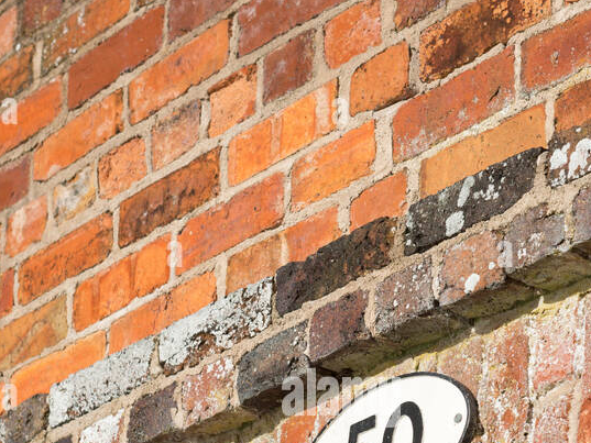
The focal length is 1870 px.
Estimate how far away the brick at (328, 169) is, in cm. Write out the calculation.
Endpoints: (291, 190), (375, 144)
Physical size ≈ 16.2 cm
Apparent size = sqrt((375 - 291)^2 + (190 - 144)^2) = 96 px
Distance from the camera = focal length * physical size / apparent size = 1870 * 16.2 / 96 = 315.6 cm
